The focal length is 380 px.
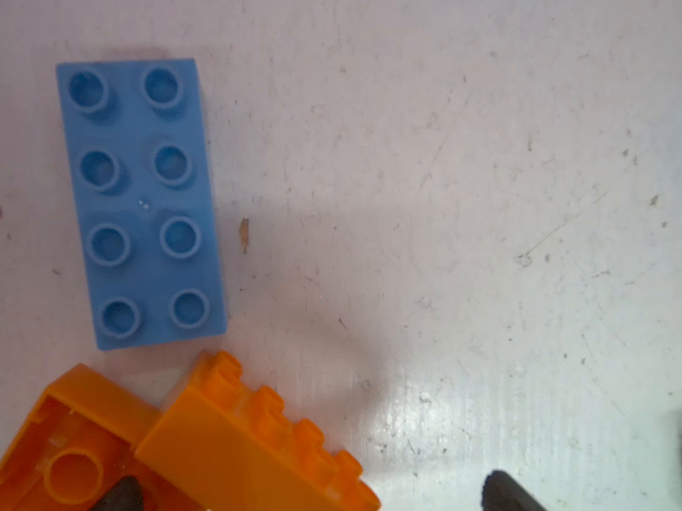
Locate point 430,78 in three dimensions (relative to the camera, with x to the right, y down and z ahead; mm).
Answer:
(27, -52, 128)

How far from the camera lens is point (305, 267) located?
0.12 metres

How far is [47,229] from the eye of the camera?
0.330 ft

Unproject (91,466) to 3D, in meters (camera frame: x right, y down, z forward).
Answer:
(-0.063, 0.050, 0.089)

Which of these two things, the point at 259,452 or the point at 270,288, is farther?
the point at 270,288

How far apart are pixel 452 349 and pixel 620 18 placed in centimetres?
11.9

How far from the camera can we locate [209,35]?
11.0 cm

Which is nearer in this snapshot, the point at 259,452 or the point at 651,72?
the point at 259,452

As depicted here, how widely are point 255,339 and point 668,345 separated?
154 millimetres

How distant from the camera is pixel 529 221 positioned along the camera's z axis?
0.14 metres

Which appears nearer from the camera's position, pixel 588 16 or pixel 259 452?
pixel 259 452

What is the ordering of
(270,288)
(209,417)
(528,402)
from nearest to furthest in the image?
(209,417) < (270,288) < (528,402)

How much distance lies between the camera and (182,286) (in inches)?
3.66

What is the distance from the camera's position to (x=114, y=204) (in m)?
0.09

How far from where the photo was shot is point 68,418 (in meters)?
0.09

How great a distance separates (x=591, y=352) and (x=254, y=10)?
0.16m

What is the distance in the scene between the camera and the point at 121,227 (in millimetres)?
85

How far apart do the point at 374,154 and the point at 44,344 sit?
0.11 m

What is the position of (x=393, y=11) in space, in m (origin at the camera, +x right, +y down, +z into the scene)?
(0.015, -0.069, 0.124)

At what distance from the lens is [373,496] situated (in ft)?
0.34

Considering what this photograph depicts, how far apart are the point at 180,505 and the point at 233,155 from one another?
9.1cm

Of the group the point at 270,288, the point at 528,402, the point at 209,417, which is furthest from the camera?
the point at 528,402

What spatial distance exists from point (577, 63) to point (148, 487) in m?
0.18
